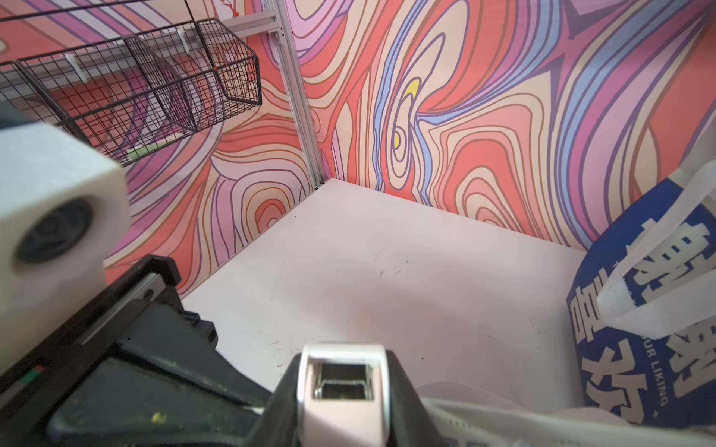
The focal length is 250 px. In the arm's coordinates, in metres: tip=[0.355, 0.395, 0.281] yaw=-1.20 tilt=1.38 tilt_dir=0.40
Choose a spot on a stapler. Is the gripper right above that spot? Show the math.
Stapler: pixel (343, 422)
Going straight down, the gripper lands at: (347, 365)
Gap right in the picture ≈ -0.001 m
Gap up in the picture ≈ -0.018 m
Picture right, in the arm's axes = (cos(yaw), sin(yaw)) = (cos(-1.20), sin(-1.20)) = (0.362, -0.932)
Picture up, in the arm's axes = (-sin(yaw), cos(yaw)) = (0.932, 0.362)
Move = gap right × picture right + gap up × picture up = -0.001 × (0.362, -0.932) + (-0.018) × (0.932, 0.362) = (-0.017, -0.006) m
Goal = tip + move = (0.355, 0.395) + (-0.017, -0.006) = (0.338, 0.389) m
Length of the move = √((-0.017)² + (-0.006)²) = 0.018 m
Lined up (within 0.02 m)? 0.018 < 0.02, so yes
